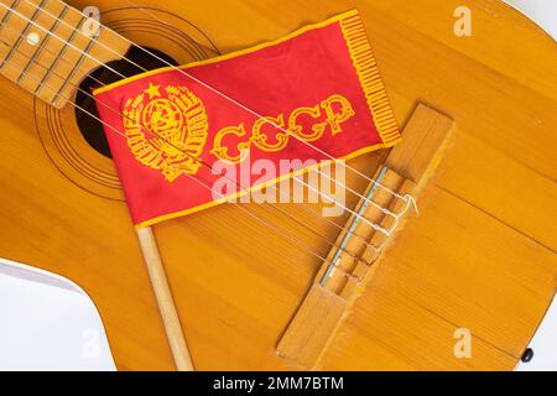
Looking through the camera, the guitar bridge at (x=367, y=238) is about 54.8 centimetres away.
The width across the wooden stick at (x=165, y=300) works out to 0.9 centimetres.
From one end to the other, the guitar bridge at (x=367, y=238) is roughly 17.9 centimetres.
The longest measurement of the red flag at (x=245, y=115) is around 17.6 centimetres.
